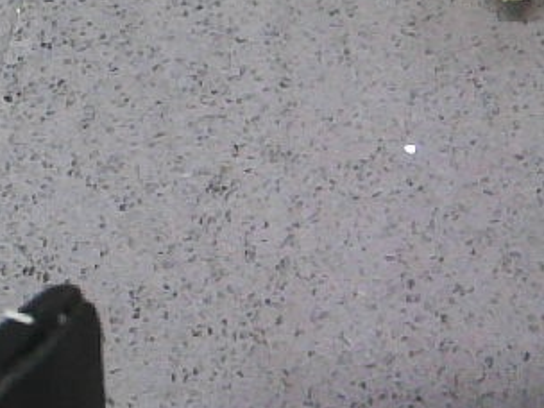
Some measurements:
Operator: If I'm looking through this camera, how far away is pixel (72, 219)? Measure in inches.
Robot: 11.8
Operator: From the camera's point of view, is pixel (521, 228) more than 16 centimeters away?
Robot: yes
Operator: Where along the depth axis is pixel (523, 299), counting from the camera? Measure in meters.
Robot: 0.279
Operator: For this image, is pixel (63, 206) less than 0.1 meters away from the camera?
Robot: no
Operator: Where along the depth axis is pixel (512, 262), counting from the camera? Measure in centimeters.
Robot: 28.5
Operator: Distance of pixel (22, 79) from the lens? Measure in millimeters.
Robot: 323
